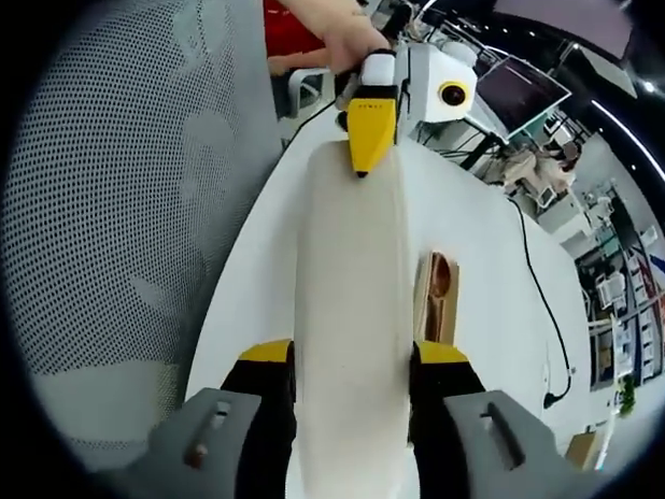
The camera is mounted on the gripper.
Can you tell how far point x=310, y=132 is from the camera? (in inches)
13.7
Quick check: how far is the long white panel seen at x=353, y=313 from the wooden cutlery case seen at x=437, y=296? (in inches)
7.7
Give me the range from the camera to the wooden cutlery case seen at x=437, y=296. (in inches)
9.9
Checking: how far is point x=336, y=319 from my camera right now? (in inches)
3.8
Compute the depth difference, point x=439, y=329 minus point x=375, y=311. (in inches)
5.3
